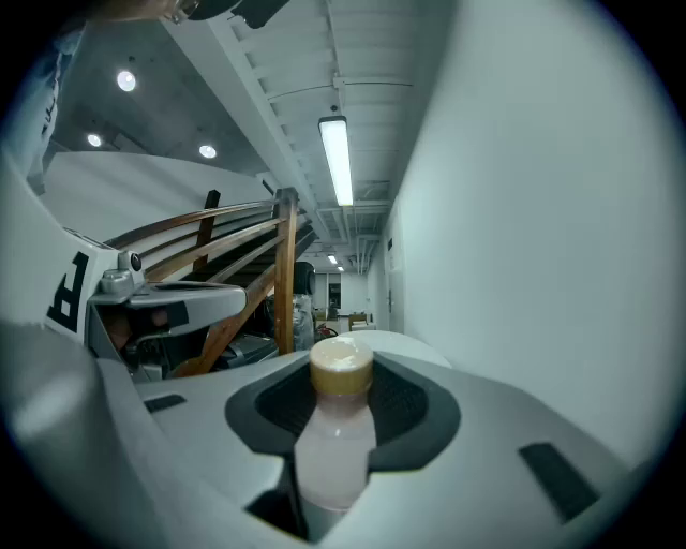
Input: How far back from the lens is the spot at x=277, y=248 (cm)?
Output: Roughly 141.6 cm from the viewpoint.
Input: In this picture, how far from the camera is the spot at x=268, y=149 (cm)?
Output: Estimated at 102.3 cm.
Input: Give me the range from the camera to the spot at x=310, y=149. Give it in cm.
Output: Estimated at 124.1 cm.
